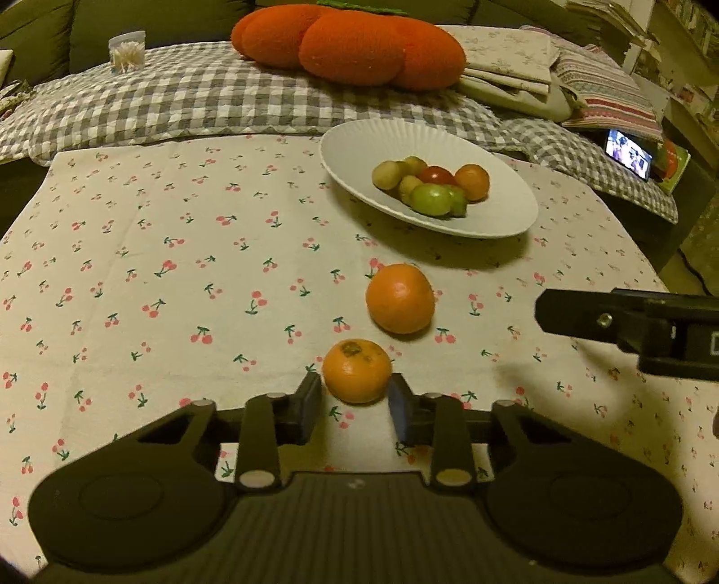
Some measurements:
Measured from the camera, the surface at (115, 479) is 4.9 centimetres away.
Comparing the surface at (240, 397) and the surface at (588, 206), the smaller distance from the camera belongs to the surface at (240, 397).
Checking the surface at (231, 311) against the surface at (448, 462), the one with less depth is the surface at (448, 462).
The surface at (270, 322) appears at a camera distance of 19.8 centimetres.
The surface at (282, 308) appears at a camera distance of 20.4 centimetres.
